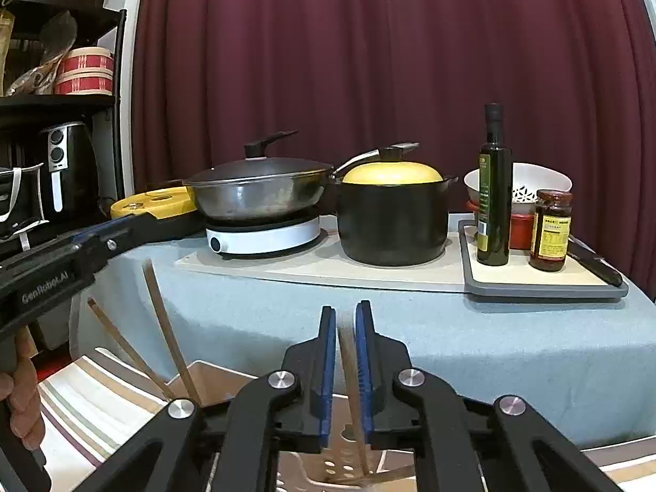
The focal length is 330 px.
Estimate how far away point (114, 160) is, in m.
0.900
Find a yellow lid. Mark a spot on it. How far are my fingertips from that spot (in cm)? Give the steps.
Where the fingertips would meet: pixel (348, 325), depth ≈ 12.9 cm
Yellow lid: pixel (374, 172), depth ≈ 55.6 cm
Ahead = object depth − fingertip depth = 55.6 − 12.9 = 42.7 cm
Right of the fingertips ≈ 4.9 cm
Down from the fingertips ≈ -14.5 cm
Distance = √(ahead² + right² + down²) = √(42.7² + 4.9² + (-14.5)²) = 45.4 cm
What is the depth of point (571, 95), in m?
0.664
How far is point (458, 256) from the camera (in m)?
0.599
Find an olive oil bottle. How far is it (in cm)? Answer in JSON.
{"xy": [495, 158], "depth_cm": 47.0}
